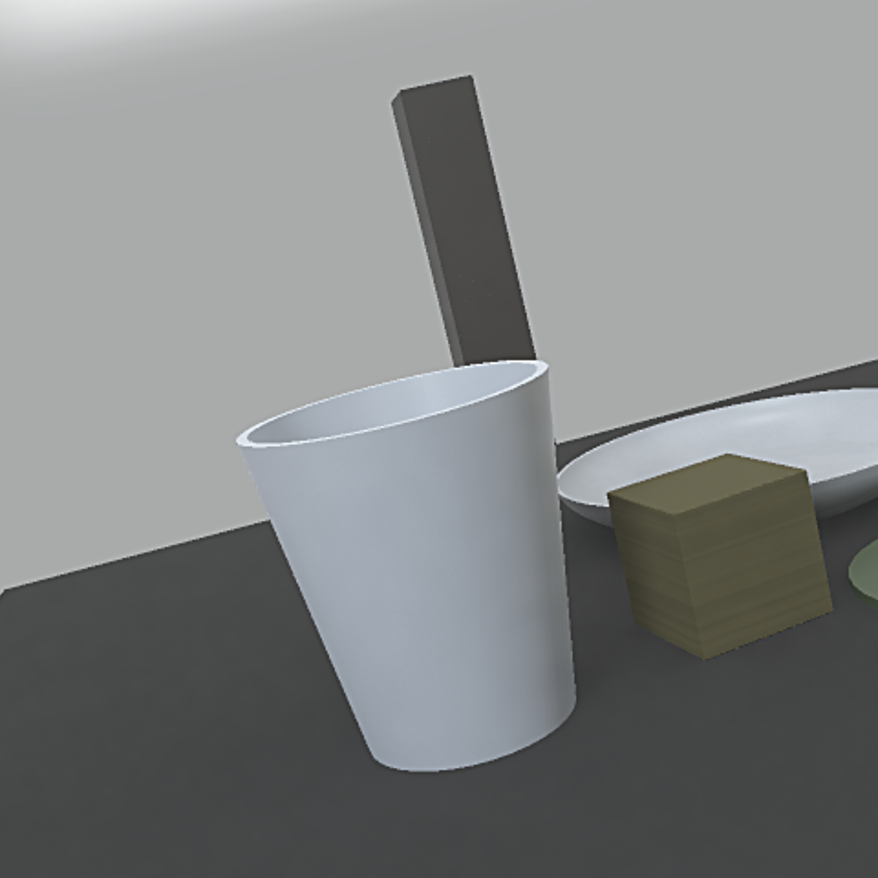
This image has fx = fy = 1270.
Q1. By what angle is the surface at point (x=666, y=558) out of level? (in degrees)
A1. approximately 90°

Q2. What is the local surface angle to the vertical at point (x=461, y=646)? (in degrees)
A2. approximately 8°

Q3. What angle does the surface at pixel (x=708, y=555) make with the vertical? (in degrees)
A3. approximately 0°

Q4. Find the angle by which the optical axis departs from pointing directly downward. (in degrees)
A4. approximately 80°

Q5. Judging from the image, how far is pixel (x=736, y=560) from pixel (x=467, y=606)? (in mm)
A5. approximately 94 mm

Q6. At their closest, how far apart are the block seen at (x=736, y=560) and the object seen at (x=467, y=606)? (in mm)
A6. approximately 31 mm

